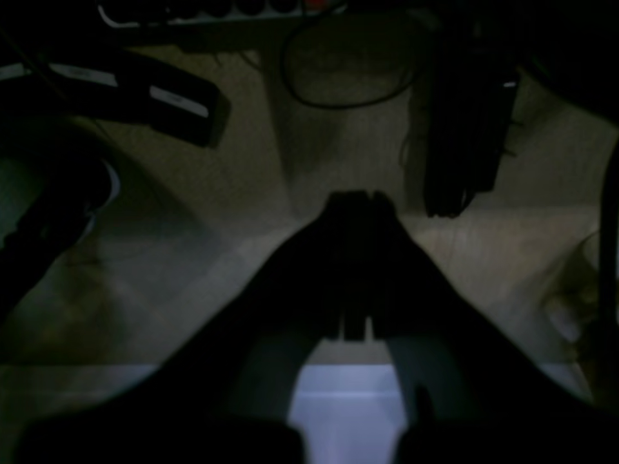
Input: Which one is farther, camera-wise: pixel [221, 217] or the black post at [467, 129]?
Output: Pixel [221, 217]
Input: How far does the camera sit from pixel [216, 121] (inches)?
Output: 25.2 inches
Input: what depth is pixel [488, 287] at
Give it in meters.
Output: 0.784 meters
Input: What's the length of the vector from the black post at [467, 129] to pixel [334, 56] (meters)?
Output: 0.233 meters
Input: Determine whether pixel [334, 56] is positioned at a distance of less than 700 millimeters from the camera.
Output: Yep
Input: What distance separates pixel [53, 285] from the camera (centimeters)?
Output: 105.4 centimeters
